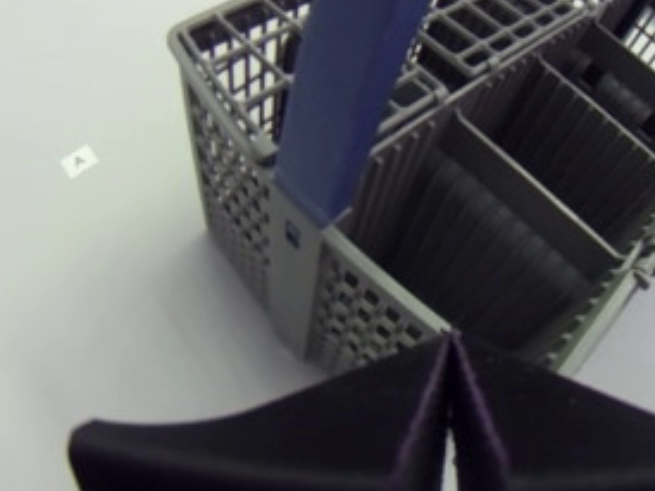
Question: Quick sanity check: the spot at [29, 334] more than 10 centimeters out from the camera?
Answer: yes

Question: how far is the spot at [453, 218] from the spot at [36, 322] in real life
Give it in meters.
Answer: 0.192 meters

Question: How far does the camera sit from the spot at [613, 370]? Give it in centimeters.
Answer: 24.0 centimeters

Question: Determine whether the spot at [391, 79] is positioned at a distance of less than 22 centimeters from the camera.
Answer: yes

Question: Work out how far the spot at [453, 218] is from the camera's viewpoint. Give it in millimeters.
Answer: 184 millimeters

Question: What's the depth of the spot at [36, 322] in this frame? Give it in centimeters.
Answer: 22.6 centimeters

